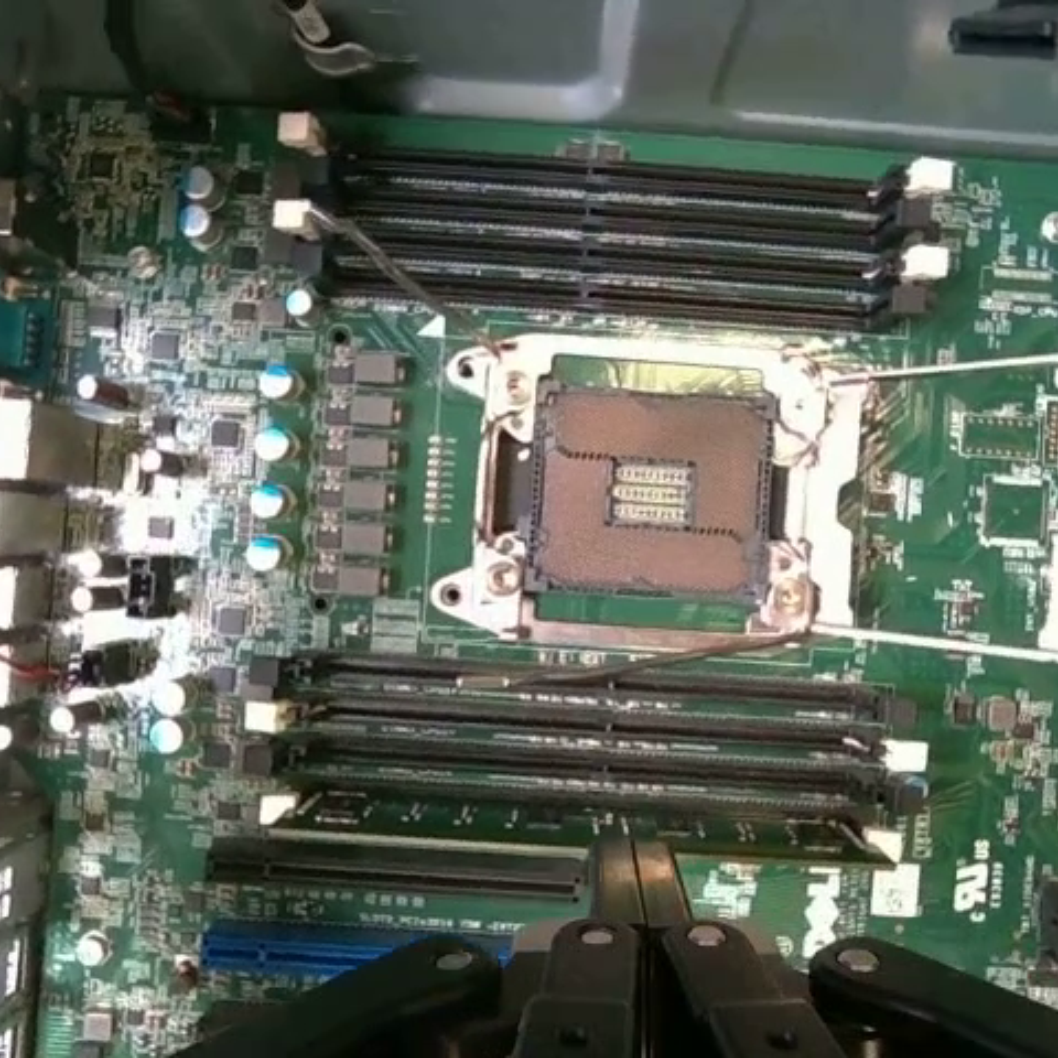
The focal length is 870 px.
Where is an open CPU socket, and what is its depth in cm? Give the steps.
Pixel: (635, 488)
Edges: (788, 635), (798, 348)
Apparent size = sqrt((798 - 788)^2 + (635 - 348)^2) = 287 px
Actual size ≈ 7.1 cm
Depth = focal length * actual size / apparent size = 870 * 7.1 / 287 = 21.5 cm
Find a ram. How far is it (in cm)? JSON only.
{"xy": [790, 836], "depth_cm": 20.0}
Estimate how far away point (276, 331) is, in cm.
21.6
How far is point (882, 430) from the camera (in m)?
0.218
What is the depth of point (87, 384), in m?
0.204
